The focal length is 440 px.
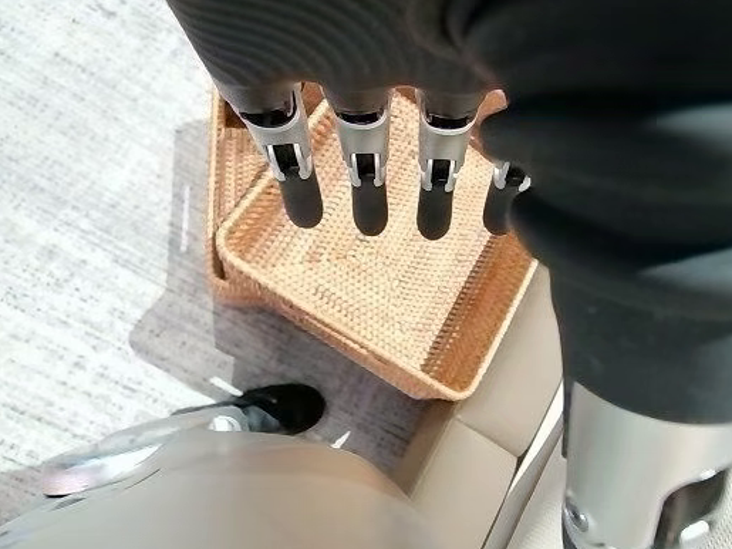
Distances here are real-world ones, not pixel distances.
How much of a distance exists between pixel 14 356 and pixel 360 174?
554mm

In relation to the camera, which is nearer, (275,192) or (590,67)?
(590,67)

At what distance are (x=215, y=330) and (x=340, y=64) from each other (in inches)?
21.49

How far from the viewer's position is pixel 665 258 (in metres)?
0.047

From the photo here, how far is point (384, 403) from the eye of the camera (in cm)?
61.7

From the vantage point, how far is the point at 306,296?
1.642ft

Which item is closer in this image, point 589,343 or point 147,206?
point 589,343

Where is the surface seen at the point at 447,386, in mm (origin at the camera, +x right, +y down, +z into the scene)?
(84, 116, 446)

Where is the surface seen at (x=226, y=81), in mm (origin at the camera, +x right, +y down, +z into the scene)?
(-31, -43, 108)

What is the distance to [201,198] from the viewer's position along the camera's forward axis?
621 millimetres

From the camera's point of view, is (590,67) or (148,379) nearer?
(590,67)

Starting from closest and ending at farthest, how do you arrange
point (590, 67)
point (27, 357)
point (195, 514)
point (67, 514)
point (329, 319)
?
1. point (590, 67)
2. point (195, 514)
3. point (67, 514)
4. point (329, 319)
5. point (27, 357)

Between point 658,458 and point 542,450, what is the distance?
1.276ft

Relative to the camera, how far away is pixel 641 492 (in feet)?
0.207

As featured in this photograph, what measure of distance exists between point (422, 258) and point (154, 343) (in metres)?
0.351

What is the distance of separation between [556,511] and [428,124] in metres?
0.336

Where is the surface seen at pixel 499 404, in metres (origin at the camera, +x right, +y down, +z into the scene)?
(0.132, 0.128, 0.421)

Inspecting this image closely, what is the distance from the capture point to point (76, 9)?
0.635 meters

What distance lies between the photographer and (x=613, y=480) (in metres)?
0.066

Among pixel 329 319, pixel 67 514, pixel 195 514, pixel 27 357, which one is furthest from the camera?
pixel 27 357

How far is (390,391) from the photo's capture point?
62.4 cm

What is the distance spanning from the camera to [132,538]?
141 mm

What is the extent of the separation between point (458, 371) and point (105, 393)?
1.378 feet
